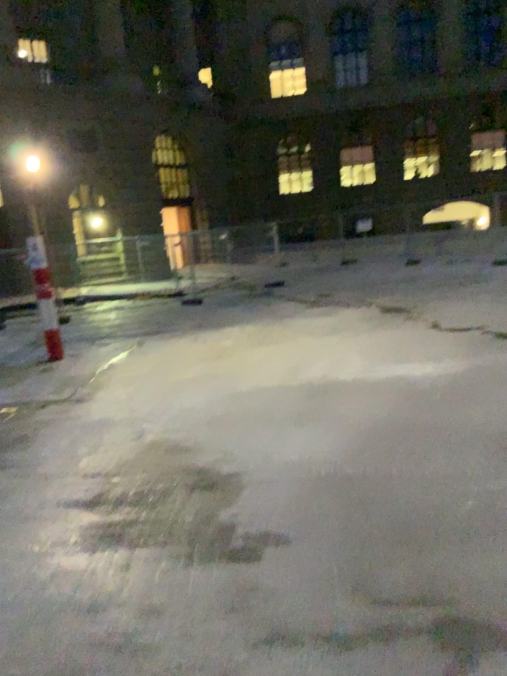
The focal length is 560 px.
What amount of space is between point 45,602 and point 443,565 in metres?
1.90

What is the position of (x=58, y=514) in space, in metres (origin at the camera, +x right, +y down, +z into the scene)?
(-1.24, 1.17, 3.58)

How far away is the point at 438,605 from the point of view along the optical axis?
2.39 meters

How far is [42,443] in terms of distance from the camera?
4863 millimetres

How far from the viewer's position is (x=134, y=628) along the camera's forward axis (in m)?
2.44

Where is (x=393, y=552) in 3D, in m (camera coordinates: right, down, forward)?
(0.71, 1.11, 2.81)

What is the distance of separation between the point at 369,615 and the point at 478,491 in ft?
4.29

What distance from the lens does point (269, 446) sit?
4.36 m

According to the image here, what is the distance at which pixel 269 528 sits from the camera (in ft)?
10.4

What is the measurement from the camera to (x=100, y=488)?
3.91 metres

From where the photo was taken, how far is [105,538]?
3.23 m

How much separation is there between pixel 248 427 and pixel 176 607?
7.57 ft

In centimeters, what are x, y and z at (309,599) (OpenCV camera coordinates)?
(25, 120, 251)

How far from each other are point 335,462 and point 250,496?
28.3 inches

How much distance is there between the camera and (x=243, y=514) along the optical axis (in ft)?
11.0

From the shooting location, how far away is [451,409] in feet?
15.6
